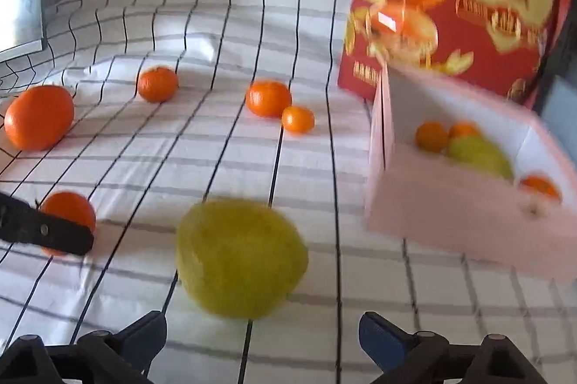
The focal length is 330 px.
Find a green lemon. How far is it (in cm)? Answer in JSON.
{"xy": [241, 257], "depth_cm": 12.6}
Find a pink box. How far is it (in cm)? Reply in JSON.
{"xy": [421, 197], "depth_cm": 18.0}
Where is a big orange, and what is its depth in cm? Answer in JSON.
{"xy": [40, 116], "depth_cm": 24.9}
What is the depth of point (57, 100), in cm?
26.1
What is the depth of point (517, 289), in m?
0.181
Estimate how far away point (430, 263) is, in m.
0.198
